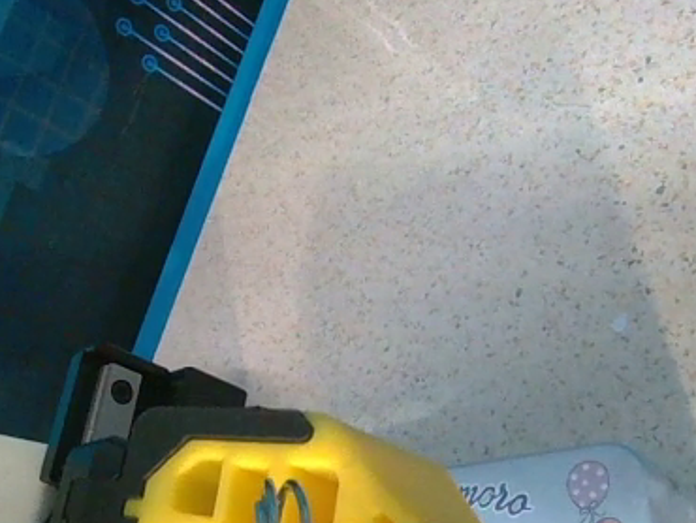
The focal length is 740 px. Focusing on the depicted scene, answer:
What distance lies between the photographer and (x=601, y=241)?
398 millimetres

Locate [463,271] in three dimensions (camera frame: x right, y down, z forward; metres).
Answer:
(0.068, 0.007, 0.457)

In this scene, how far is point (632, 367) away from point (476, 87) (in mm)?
242

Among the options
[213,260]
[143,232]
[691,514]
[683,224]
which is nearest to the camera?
[691,514]

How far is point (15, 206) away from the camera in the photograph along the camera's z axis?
27.02 inches

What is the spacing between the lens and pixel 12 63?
2.257 feet

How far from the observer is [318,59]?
27.90 inches

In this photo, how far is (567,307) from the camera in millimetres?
393

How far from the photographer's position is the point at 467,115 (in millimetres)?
518

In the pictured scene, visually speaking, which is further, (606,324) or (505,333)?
(505,333)

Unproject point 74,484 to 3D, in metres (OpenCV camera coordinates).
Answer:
(-0.056, 0.046, 0.142)

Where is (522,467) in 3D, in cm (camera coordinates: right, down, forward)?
(6.6, 7.9, 28.2)

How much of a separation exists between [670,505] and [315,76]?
0.525 metres

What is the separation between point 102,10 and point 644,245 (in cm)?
59.3

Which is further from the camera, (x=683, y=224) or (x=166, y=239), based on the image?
(x=166, y=239)

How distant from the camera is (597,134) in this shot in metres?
0.432

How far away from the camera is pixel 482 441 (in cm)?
39.2

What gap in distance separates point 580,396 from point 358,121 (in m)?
0.320

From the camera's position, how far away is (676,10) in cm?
43.2

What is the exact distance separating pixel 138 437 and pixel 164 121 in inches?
27.55

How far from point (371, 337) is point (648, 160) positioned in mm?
192

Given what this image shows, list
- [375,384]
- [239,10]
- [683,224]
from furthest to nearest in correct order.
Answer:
[239,10] → [375,384] → [683,224]

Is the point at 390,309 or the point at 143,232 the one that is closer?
the point at 390,309
